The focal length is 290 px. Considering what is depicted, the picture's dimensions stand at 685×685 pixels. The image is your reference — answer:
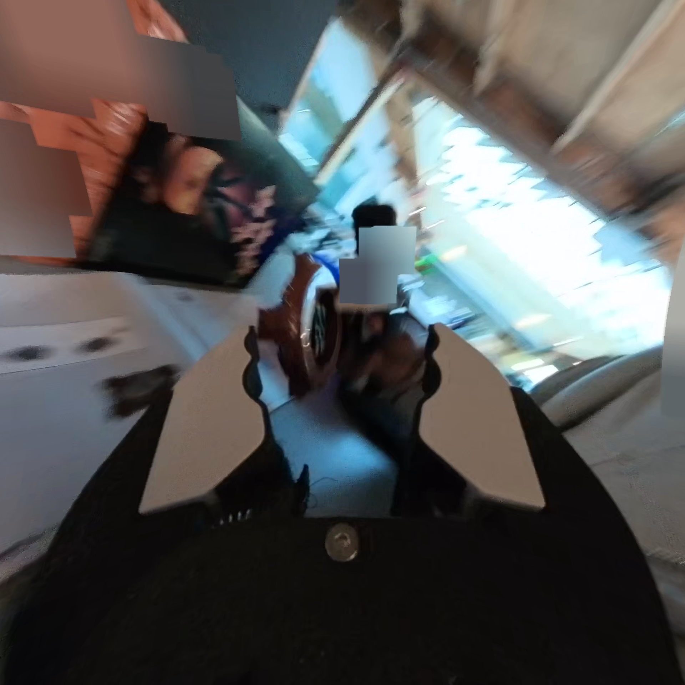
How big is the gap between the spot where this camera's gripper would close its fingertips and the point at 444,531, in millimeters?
104

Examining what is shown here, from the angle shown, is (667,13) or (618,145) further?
(618,145)

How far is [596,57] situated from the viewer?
2.61 meters

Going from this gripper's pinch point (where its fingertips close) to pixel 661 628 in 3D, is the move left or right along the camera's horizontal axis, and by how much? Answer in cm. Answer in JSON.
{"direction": "right", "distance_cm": 4.8}

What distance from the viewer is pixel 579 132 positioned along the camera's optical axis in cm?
314.5

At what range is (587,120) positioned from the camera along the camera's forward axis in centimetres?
289.1

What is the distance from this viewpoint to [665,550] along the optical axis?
175mm

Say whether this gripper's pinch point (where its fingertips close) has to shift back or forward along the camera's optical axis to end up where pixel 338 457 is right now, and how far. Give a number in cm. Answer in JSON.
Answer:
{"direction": "forward", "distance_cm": 14.9}

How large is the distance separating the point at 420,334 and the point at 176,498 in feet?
0.85

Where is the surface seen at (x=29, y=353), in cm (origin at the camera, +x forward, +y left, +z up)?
(16.6, 18.1, -0.6)

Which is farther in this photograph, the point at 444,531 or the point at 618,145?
the point at 618,145

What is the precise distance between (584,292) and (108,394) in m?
5.65

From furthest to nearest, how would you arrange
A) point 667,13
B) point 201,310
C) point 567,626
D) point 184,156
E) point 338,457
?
1. point 667,13
2. point 201,310
3. point 338,457
4. point 184,156
5. point 567,626

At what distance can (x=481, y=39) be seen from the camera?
3291 mm

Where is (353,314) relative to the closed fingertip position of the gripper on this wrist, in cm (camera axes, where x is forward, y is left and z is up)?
(8.8, -0.9, 1.4)

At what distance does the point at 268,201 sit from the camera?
340 millimetres

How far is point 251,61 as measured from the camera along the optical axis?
34.0 centimetres

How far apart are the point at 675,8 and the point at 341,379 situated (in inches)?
131.83

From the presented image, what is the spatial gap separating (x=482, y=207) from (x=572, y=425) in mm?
5312

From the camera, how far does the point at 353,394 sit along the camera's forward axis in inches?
15.01

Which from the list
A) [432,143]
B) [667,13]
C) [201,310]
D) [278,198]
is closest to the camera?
[201,310]

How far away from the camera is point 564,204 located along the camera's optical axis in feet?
12.42

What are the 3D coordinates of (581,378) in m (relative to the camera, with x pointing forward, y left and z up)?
(0.318, -0.264, -0.040)

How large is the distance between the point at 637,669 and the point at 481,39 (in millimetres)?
5044

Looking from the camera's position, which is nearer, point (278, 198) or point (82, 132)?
point (82, 132)

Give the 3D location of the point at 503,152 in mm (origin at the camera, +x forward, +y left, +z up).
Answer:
(3647, -2039, 2406)

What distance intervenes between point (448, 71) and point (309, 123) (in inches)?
84.07
